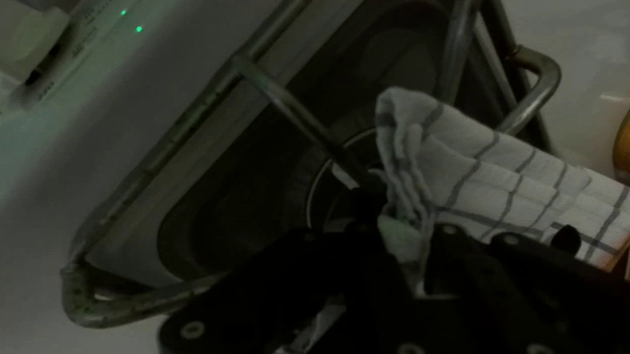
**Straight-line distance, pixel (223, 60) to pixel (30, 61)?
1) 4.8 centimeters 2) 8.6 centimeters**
2) 8.6 centimeters

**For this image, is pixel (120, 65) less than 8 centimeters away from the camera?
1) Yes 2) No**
2) No

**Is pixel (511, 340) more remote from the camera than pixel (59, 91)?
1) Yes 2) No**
2) No

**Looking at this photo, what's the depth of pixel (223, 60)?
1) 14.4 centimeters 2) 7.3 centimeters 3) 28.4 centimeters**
1) 14.4 centimeters

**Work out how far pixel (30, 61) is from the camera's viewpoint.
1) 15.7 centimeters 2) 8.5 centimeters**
1) 15.7 centimeters

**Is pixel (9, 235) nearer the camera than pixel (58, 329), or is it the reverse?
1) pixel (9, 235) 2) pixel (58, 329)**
1) pixel (9, 235)

